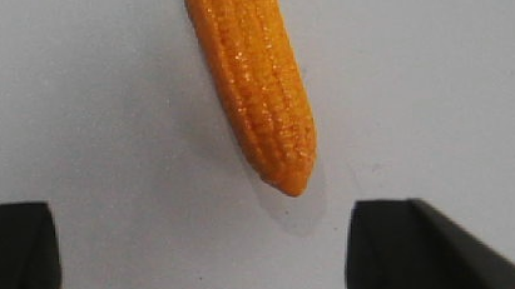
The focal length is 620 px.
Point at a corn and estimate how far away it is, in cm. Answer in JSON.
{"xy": [251, 60], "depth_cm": 29.3}
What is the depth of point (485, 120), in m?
0.320
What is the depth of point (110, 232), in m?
0.311
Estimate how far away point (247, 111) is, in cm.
29.1
